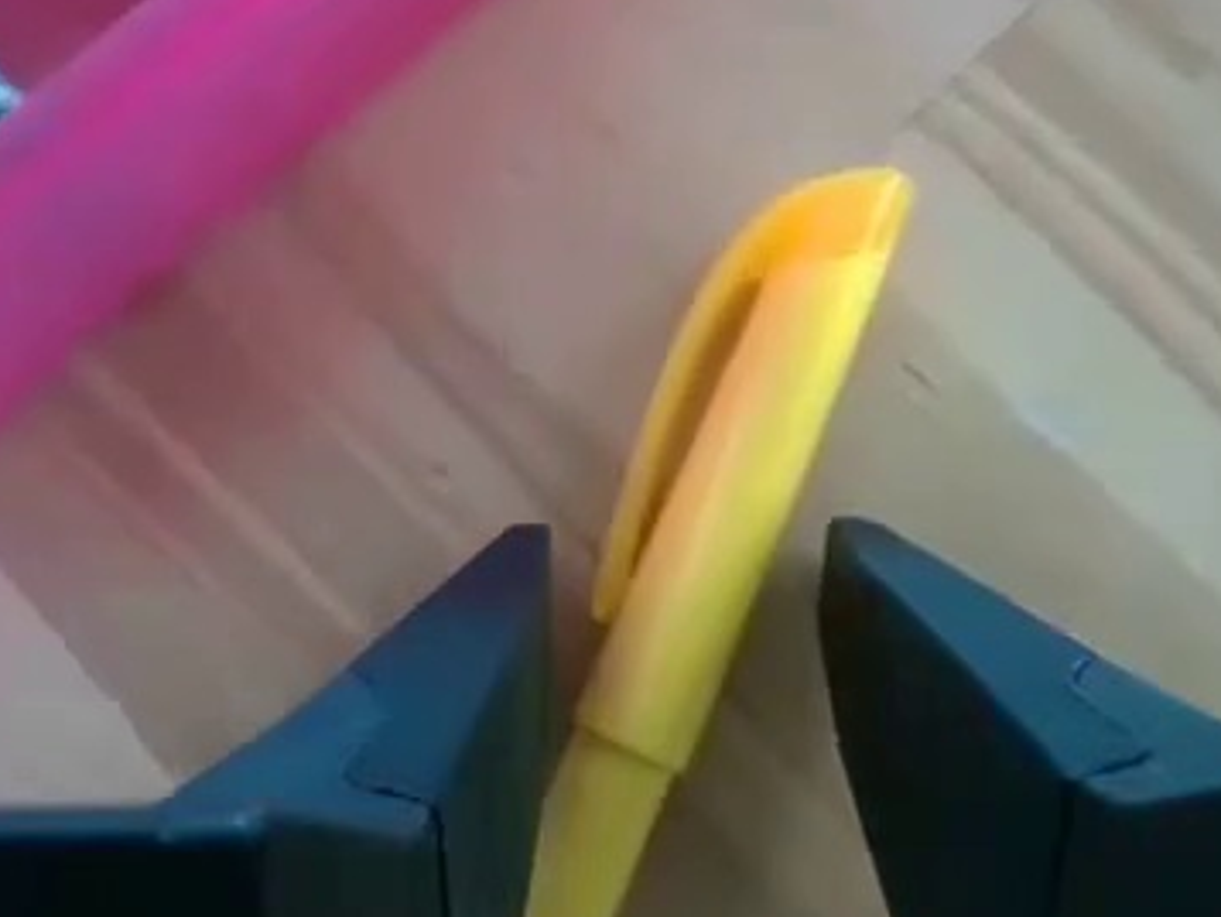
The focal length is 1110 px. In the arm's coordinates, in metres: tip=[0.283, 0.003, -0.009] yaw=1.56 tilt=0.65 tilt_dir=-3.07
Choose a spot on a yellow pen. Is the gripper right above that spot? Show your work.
Yellow pen: at (713, 491)
Where the gripper would land: (683, 571)
Offset right in the image ~ 0.003 m
Offset up in the image ~ 0.007 m
Image right, in the arm's axes = (cos(yaw), sin(yaw)) = (cos(1.56), sin(1.56)) = (0.011, 1.000)
Image up, in the arm's axes = (-sin(yaw), cos(yaw)) = (-1.000, 0.011)
Move = offset right * image right + offset up * image up = 0.003 * (0.011, 1.000) + 0.007 * (-1.000, 0.011) = (-0.007, 0.003) m
Target = tip + move = (0.283, 0.003) + (-0.007, 0.003) = (0.276, 0.006) m
Distance to move = sqrt((-0.007)**2 + 0.003**2) = 0.008 m
Lined up (within 0.02 m)? 0.008 < 0.02, so yes
